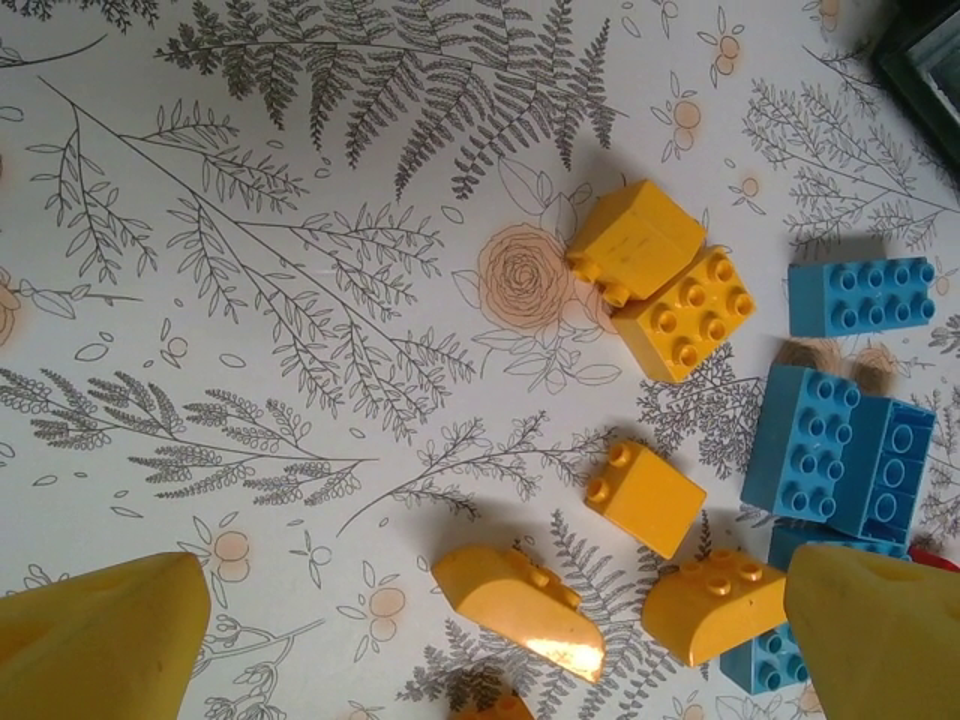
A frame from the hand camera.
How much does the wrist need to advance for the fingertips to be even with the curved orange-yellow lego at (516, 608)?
2.7 inches.
